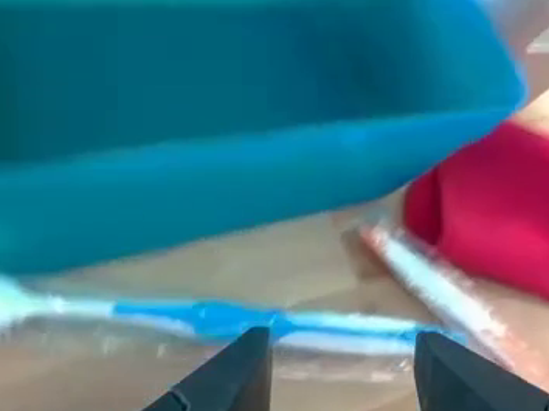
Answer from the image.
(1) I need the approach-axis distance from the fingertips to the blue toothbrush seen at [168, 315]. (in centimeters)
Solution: 4.8
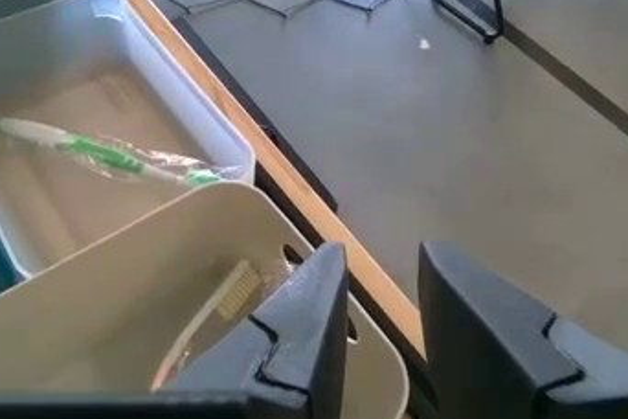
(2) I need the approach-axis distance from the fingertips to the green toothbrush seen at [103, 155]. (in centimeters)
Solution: 24.2
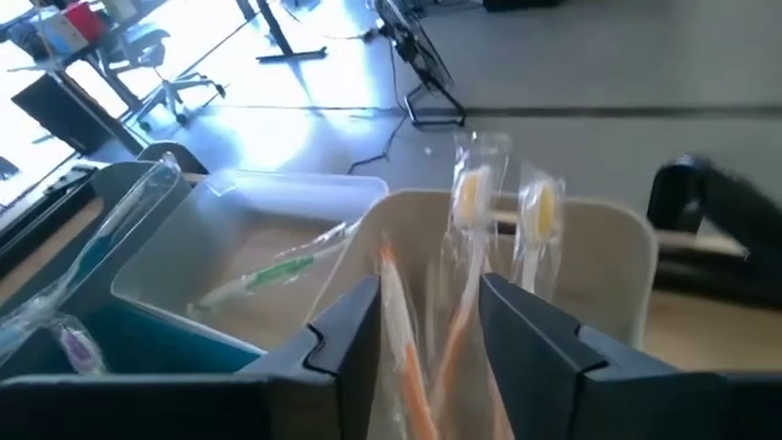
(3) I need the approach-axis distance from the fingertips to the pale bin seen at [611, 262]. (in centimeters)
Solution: 6.8
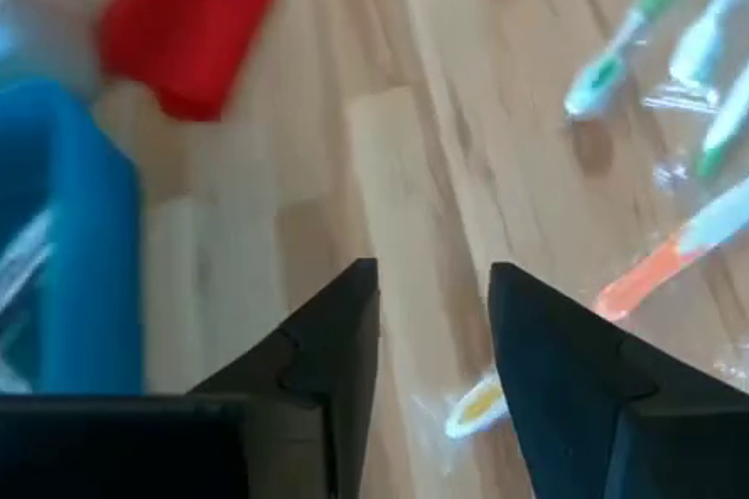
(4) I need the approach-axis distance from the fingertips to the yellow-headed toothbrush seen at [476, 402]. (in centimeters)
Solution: 8.1
